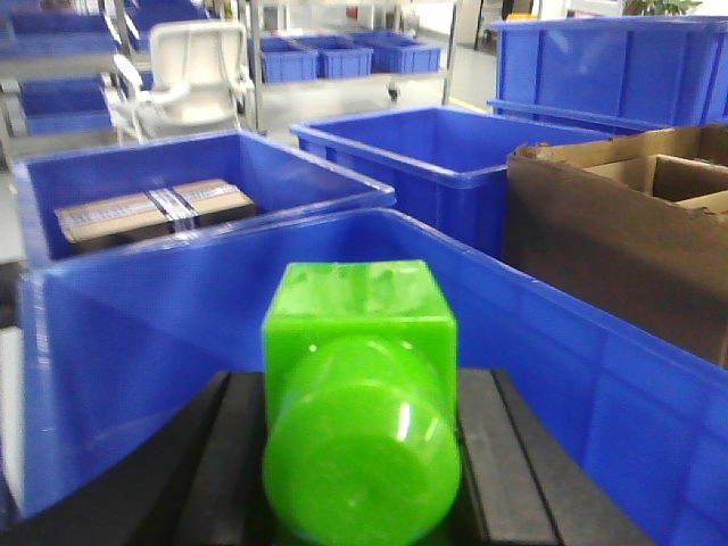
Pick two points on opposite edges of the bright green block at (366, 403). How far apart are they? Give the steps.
Real size ≈ 3.1 cm
Endpoints: (265, 403), (456, 403)
Size in pixels = 456 − 265 = 191 px
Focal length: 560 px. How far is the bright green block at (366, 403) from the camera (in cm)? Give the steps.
Depth = focal length × real size / size in pixels = 560 × 3.1 / 191 = 9.1 cm
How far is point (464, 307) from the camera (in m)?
0.463
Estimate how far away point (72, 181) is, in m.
0.800
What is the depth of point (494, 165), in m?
1.101
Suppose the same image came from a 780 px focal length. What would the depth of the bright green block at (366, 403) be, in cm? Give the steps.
Depth = focal length × real size / size in pixels = 780 × 3.1 / 191 = 12.7 cm
